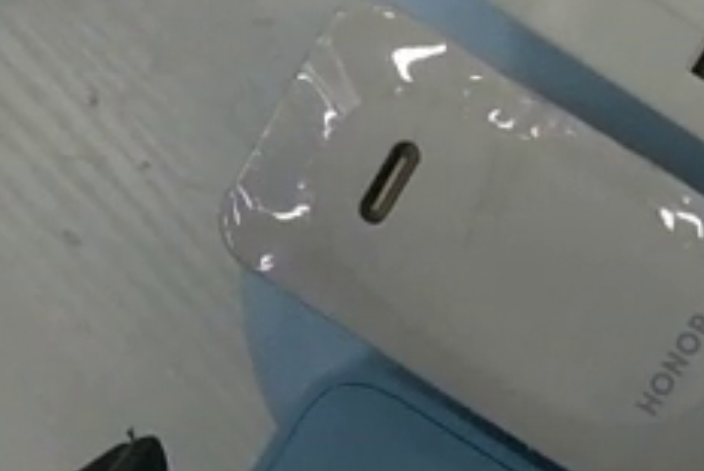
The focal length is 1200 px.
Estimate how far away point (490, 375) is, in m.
0.113
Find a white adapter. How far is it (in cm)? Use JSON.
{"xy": [523, 262], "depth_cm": 11.1}
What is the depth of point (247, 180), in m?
0.113
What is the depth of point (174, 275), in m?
0.202
